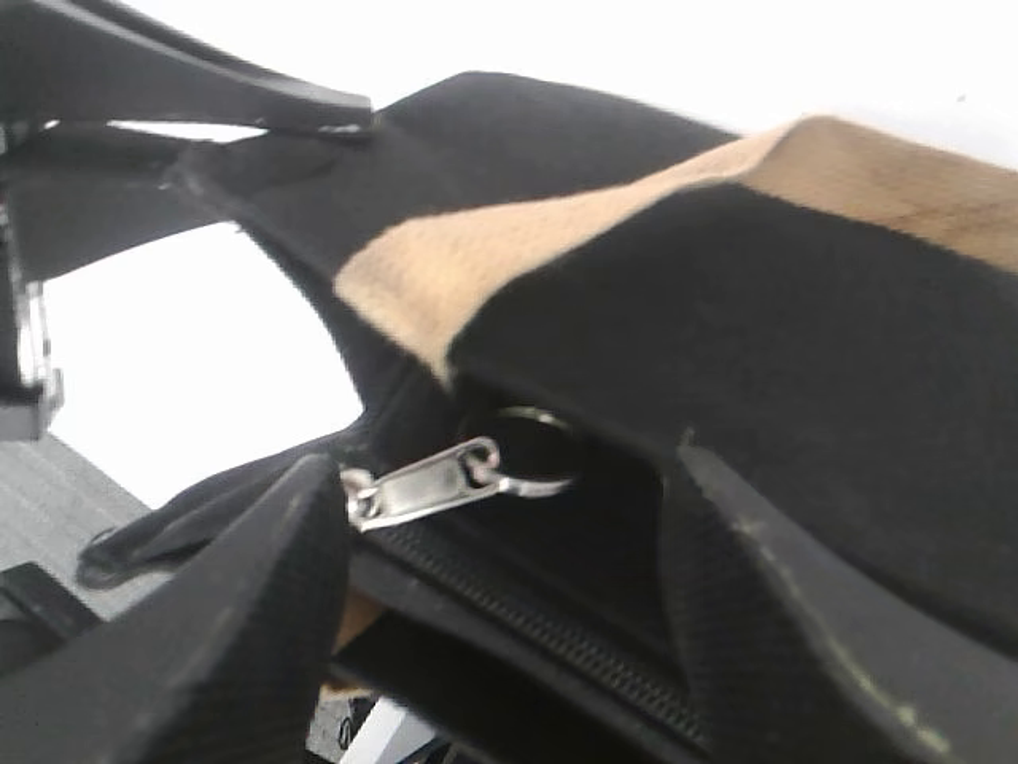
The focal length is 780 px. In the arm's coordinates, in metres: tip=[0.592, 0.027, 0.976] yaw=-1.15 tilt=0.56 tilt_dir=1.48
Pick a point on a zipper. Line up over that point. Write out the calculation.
Zipper: pixel (543, 615)
Spot straight below the gripper: (558, 479)
Gap right in the image ≈ 0.002 m
Gap up in the image ≈ -0.021 m
Image right, in the arm's axes = (cos(yaw), sin(yaw)) = (cos(-1.15), sin(-1.15)) = (0.408, -0.913)
Image up, in the arm's axes = (-sin(yaw), cos(yaw)) = (0.913, 0.408)
Move = gap right · image right + gap up · image up = 0.002 · (0.408, -0.913) + (-0.021) · (0.913, 0.408) = (-0.018, -0.010) m
New position = tip + move = (0.592, 0.027) + (-0.018, -0.010) = (0.574, 0.017) m
Distance to move = √((-0.018)² + (-0.010)²) = 0.021 m
Lined up before moving (within 0.02 m)? 0.021 ≥ 0.02, so no
